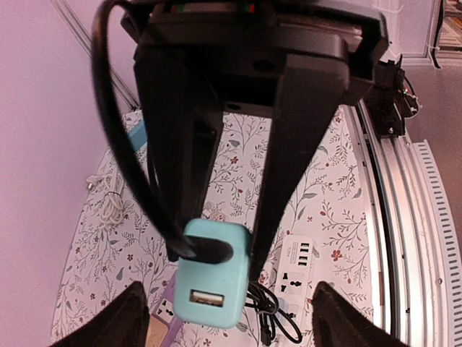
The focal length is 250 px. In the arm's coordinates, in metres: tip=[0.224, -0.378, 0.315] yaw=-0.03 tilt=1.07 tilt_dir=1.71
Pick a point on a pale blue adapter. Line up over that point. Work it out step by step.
Pale blue adapter: at (211, 292)
Where the gripper would land: (229, 297)
Offset right in the picture ≈ -0.002 m
Offset up in the picture ≈ 0.001 m
Picture right, in the arm's axes = (cos(yaw), sin(yaw)) = (cos(-0.03), sin(-0.03)) = (1.000, -0.030)
Picture up, in the arm's axes = (-sin(yaw), cos(yaw)) = (0.030, 1.000)
Move = offset right × picture right + offset up × picture up = -0.002 × (1.000, -0.030) + 0.001 × (0.030, 1.000) = (-0.002, 0.001) m
Goal = tip + move = (0.224, -0.378) + (-0.002, 0.001) = (0.222, -0.377) m
Distance to move = √((-0.002)² + 0.001²) = 0.002 m
Lined up already (within 0.02 m)? 0.002 < 0.02, so yes
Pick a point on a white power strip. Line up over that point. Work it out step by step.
White power strip: at (299, 253)
Where the gripper would land: (229, 297)
Offset right in the picture ≈ 0.025 m
Offset up in the picture ≈ 0.091 m
Picture right, in the arm's axes = (cos(yaw), sin(yaw)) = (cos(-0.03), sin(-0.03)) = (1.000, -0.030)
Picture up, in the arm's axes = (-sin(yaw), cos(yaw)) = (0.030, 1.000)
Move = offset right × picture right + offset up × picture up = 0.025 × (1.000, -0.030) + 0.091 × (0.030, 1.000) = (0.028, 0.090) m
Goal = tip + move = (0.224, -0.378) + (0.028, 0.090) = (0.252, -0.288) m
Distance to move = √(0.028² + 0.090²) = 0.094 m
Lined up already (within 0.02 m)? 0.094 ≥ 0.02, so no
